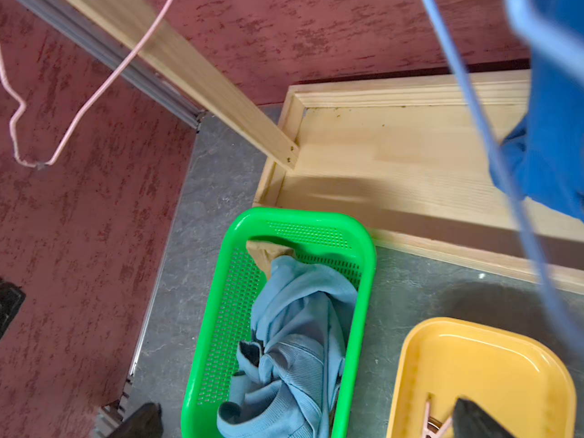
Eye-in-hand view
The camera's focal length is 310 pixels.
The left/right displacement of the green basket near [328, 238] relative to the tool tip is 36 mm to the right.
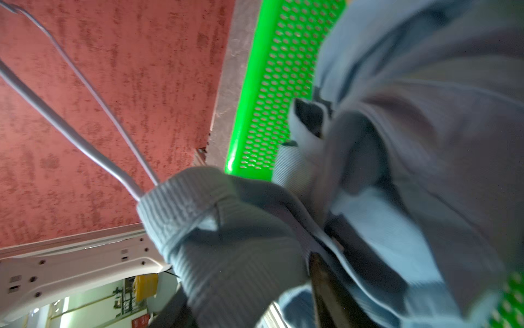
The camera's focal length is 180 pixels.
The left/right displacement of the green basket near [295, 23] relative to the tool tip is 39 mm to the right.
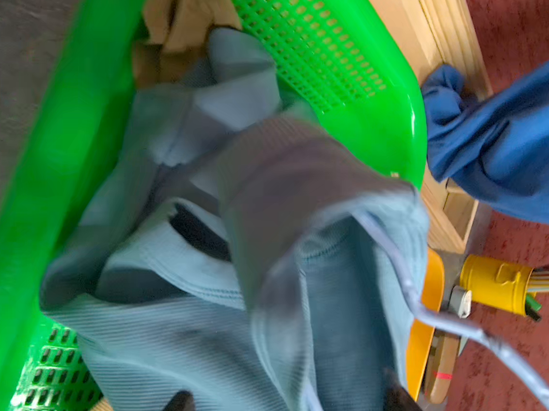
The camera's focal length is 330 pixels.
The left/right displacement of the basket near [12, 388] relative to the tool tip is 158 mm to the left.
